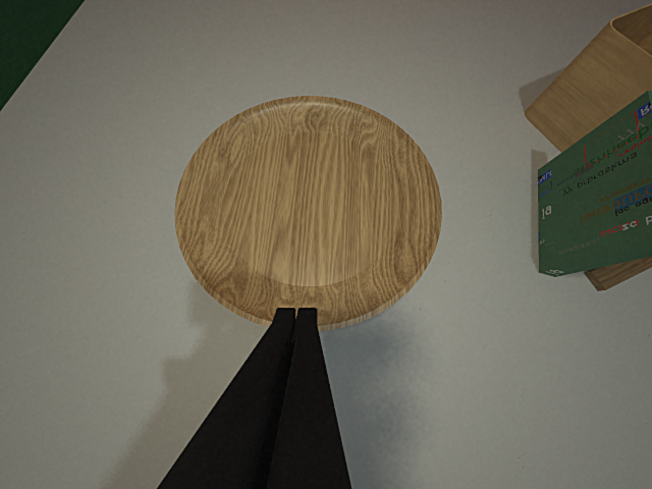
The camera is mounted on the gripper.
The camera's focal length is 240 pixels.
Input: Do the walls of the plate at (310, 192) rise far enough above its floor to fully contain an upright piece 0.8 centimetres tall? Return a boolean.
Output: True
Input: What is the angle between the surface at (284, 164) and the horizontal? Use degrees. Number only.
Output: 0
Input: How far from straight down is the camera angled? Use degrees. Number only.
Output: 19
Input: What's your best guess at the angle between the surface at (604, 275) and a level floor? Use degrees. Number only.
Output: 0
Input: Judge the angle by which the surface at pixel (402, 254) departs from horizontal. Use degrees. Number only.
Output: 20
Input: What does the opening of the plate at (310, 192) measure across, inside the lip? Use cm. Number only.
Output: 26.3
